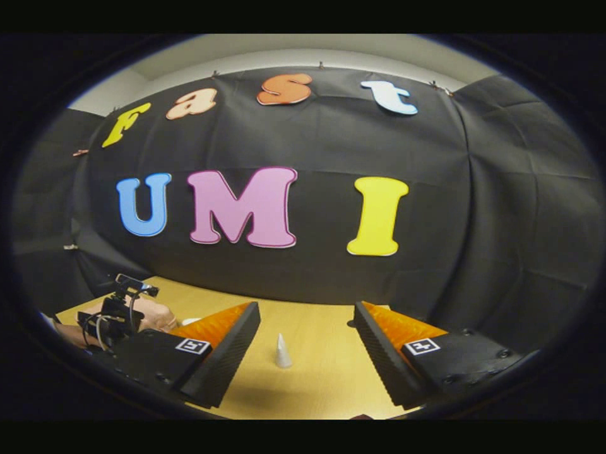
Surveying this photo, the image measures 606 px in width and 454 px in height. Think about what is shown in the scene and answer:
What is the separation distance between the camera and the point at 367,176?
52.1 centimetres

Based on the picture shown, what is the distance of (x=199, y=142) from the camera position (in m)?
0.529

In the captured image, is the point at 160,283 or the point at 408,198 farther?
the point at 160,283

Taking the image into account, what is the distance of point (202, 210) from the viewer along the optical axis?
1.922 feet

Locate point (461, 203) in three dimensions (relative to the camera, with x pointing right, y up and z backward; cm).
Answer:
(57.4, 11.7, -49.7)

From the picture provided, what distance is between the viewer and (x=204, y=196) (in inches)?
22.54

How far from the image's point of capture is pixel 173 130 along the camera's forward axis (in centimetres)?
51.9

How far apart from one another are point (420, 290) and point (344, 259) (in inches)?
14.08

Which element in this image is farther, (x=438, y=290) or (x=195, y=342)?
(x=438, y=290)

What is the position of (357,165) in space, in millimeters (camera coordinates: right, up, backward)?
(158, 207, -517)

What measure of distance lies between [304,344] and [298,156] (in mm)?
641

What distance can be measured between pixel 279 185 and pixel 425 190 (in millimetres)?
464

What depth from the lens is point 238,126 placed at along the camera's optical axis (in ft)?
1.681

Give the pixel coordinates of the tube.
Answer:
(281, 350)

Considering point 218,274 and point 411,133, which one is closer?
point 411,133

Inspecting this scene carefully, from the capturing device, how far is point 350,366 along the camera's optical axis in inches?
14.36

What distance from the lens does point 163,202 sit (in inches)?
23.00

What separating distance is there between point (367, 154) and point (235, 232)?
1.635ft
